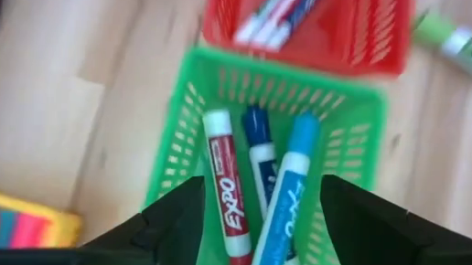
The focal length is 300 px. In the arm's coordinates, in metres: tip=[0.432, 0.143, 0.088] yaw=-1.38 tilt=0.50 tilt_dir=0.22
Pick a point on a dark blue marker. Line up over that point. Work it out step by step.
Dark blue marker: at (259, 147)
Where the gripper would land: (256, 187)
Error right in the picture ≈ 0.002 m
Error up in the picture ≈ 0.026 m
Picture right, in the arm's axes = (cos(yaw), sin(yaw)) = (cos(-1.38), sin(-1.38)) = (0.190, -0.982)
Picture up, in the arm's axes = (-sin(yaw), cos(yaw)) = (0.982, 0.190)
Move = error right × picture right + error up × picture up = 0.002 × (0.190, -0.982) + 0.026 × (0.982, 0.190) = (0.026, 0.003) m
Goal = tip + move = (0.432, 0.143) + (0.026, 0.003) = (0.458, 0.146) m
Length of the move = √(0.026² + 0.003²) = 0.026 m
Lined up before the move (within 0.02 m)? 0.026 ≥ 0.02, so no
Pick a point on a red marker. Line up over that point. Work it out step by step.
Red marker: at (222, 196)
Where the gripper would land: (256, 187)
Error right in the picture ≈ -0.023 m
Error up in the picture ≈ -0.006 m
Picture right, in the arm's axes = (cos(yaw), sin(yaw)) = (cos(-1.38), sin(-1.38)) = (0.190, -0.982)
Picture up, in the arm's axes = (-sin(yaw), cos(yaw)) = (0.982, 0.190)
Move = error right × picture right + error up × picture up = -0.023 × (0.190, -0.982) + (-0.006) × (0.982, 0.190) = (-0.010, 0.021) m
Goal = tip + move = (0.432, 0.143) + (-0.010, 0.021) = (0.422, 0.164) m
Length of the move = √((-0.010)² + 0.021²) = 0.023 m
Lined up before the move (within 0.02 m)? 0.023 ≥ 0.02, so no
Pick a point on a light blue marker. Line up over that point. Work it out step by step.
Light blue marker: at (283, 211)
Where the gripper would land: (256, 187)
Error right in the picture ≈ 0.015 m
Error up in the picture ≈ -0.014 m
Picture right, in the arm's axes = (cos(yaw), sin(yaw)) = (cos(-1.38), sin(-1.38)) = (0.190, -0.982)
Picture up, in the arm's axes = (-sin(yaw), cos(yaw)) = (0.982, 0.190)
Move = error right × picture right + error up × picture up = 0.015 × (0.190, -0.982) + (-0.014) × (0.982, 0.190) = (-0.011, -0.017) m
Goal = tip + move = (0.432, 0.143) + (-0.011, -0.017) = (0.421, 0.126) m
Length of the move = √((-0.011)² + (-0.017)²) = 0.02025 m
Lined up before the move (within 0.02 m)? 0.02025 ≥ 0.02, so no
